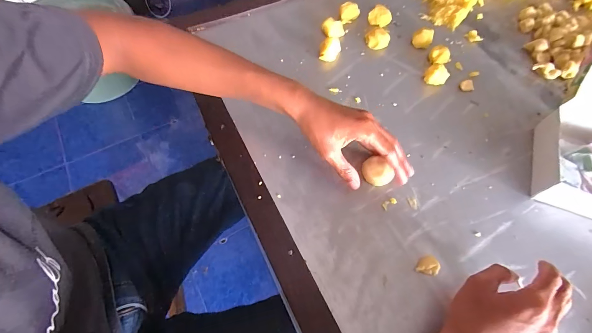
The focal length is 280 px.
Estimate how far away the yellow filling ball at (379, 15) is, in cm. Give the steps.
Edges: (367, 16), (392, 16)
Actual size ≈ 4.5 cm
Size in pixels = 392 − 367 = 25 px
Distance from the camera = focal length × actual size ÷ size in pixels = 280 × 4.5 ÷ 25 = 50.4 cm
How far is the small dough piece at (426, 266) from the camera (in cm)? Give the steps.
Edges: (415, 266), (440, 266)
Actual size ≈ 2.9 cm
Size in pixels = 440 − 415 = 25 px
Distance from the camera = focal length × actual size ÷ size in pixels = 280 × 2.9 ÷ 25 = 32.5 cm
